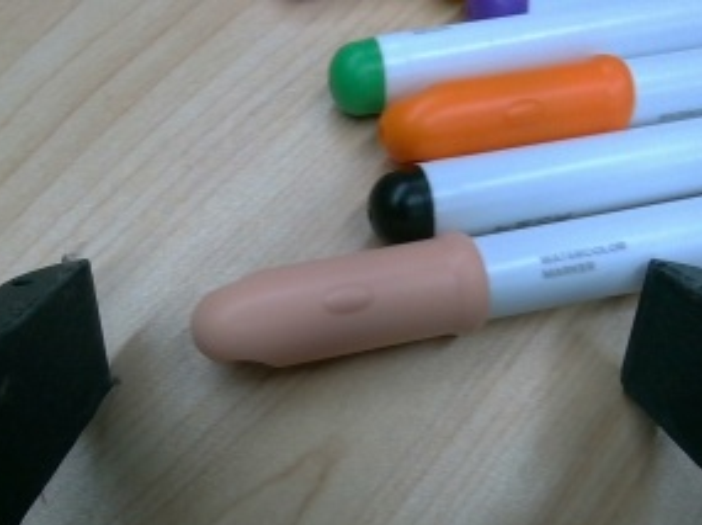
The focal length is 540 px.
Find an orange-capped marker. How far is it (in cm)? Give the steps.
Position in the image: (511, 107)
Endpoints: (609, 56), (620, 127)
Span in pixels = √((620 - 609)² + (127 - 56)²) = 72 px
Actual span ≈ 1.4 cm
Distance = focal length × actual span / span in pixels = 540 × 1.4 / 72 = 10.5 cm
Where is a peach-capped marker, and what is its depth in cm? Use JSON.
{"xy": [346, 299], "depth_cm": 8.3}
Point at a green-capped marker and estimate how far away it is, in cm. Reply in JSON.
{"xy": [543, 43], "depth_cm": 10.5}
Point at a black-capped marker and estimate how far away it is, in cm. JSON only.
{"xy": [602, 173], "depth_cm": 9.3}
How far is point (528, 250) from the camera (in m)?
0.088
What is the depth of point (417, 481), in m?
0.087
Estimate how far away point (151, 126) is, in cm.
11.4
